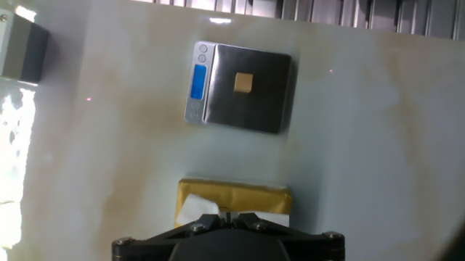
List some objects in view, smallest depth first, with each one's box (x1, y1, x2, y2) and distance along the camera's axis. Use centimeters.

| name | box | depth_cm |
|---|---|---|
| gray metal box | [0, 9, 49, 83] | 36.6 |
| small wooden cube | [234, 72, 253, 94] | 39.6 |
| silver digital scale | [185, 41, 291, 133] | 40.8 |

